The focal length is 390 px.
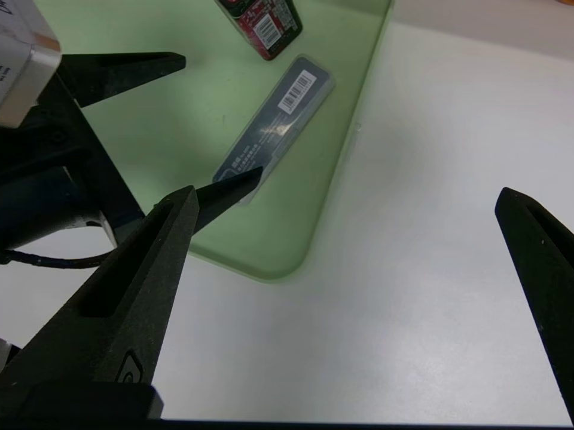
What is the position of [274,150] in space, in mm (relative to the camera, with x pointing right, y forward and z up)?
(-9, 301, 50)

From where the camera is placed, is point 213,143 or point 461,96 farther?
point 213,143

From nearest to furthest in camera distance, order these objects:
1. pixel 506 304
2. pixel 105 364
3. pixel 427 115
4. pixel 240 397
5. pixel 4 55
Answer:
pixel 105 364, pixel 4 55, pixel 506 304, pixel 427 115, pixel 240 397

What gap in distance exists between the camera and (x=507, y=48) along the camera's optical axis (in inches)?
10.91

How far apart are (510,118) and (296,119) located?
0.518 feet

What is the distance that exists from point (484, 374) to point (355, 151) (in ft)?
0.622

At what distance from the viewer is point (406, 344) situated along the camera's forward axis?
0.927ft

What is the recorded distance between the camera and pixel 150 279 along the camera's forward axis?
8.6 cm

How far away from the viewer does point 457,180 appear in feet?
0.920

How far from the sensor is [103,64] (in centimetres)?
23.7

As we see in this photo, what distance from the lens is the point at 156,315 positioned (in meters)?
0.090

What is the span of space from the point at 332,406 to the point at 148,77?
27.2cm

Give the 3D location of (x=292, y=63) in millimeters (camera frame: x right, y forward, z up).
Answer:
(5, 300, 118)

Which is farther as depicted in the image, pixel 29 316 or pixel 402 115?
pixel 29 316

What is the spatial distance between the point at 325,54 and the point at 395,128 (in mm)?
83

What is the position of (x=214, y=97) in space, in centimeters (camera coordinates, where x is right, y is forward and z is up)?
(-6.1, 33.1, 9.9)

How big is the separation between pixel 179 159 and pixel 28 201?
0.163 metres

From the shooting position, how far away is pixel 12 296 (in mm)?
374

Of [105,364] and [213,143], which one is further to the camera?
[213,143]

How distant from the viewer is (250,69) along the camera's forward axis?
0.324 meters

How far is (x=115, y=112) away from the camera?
1.165 feet

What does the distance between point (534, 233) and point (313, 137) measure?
0.751 feet

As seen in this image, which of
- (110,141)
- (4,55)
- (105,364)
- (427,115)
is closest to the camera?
(105,364)
